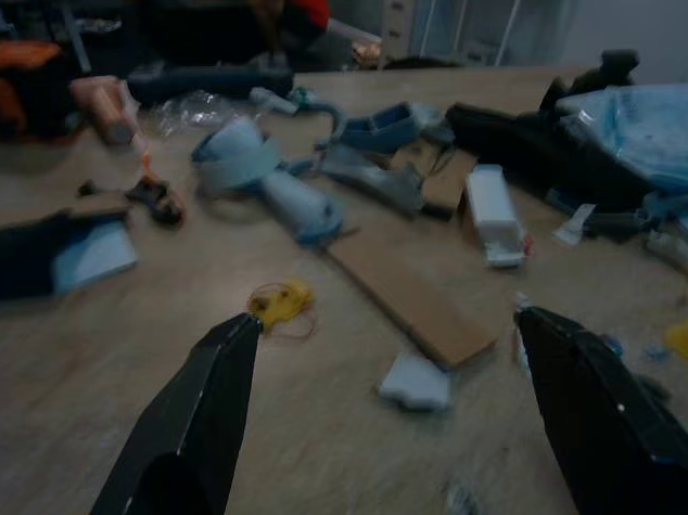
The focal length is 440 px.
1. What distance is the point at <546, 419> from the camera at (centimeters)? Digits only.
9.3
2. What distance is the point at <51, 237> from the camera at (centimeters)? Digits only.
30.3
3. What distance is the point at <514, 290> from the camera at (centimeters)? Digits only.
32.5
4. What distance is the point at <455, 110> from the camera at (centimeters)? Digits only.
48.6
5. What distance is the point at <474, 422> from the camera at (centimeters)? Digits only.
24.2
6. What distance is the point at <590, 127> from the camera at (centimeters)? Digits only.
42.0
